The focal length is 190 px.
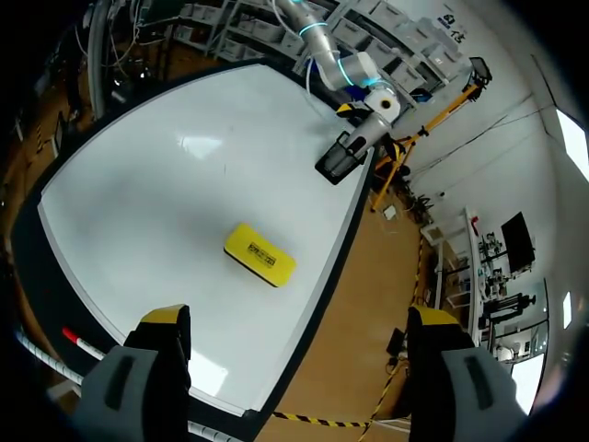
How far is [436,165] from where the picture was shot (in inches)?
79.54

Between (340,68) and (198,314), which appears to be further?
(340,68)

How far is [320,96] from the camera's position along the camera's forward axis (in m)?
0.655

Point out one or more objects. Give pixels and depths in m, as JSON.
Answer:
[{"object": "eraser", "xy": [260, 254], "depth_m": 0.282}]

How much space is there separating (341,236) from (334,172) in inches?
5.78

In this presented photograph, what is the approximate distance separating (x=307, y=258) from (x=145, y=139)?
1.333ft

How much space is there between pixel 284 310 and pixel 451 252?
361.2 cm

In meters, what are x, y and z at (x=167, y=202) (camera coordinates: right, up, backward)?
(-0.213, 0.038, -0.262)

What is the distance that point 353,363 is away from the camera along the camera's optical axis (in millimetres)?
1119

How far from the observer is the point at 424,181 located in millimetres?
2274

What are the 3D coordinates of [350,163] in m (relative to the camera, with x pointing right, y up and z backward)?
(0.112, 0.136, -0.401)

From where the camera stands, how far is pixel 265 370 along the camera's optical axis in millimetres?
234

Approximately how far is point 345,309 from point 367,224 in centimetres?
81.6

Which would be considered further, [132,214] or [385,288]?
[385,288]

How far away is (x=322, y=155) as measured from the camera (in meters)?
0.491

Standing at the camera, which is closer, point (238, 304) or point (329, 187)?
point (238, 304)

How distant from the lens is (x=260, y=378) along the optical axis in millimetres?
225

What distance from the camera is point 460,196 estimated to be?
208.6 cm
